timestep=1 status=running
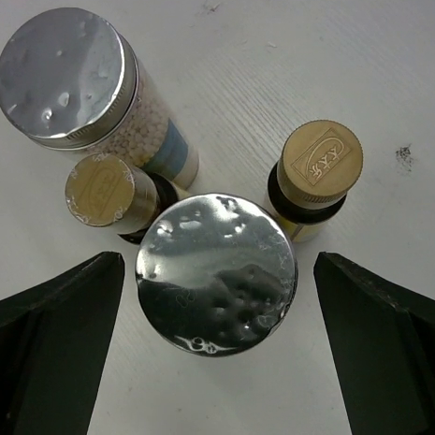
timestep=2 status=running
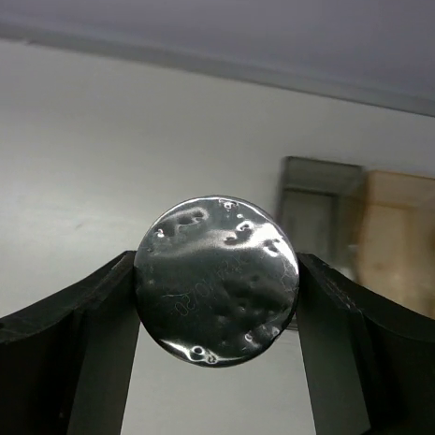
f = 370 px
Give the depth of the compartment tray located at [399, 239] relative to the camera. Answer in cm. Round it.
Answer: 40
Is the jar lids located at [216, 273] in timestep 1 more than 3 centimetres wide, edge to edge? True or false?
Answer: True.
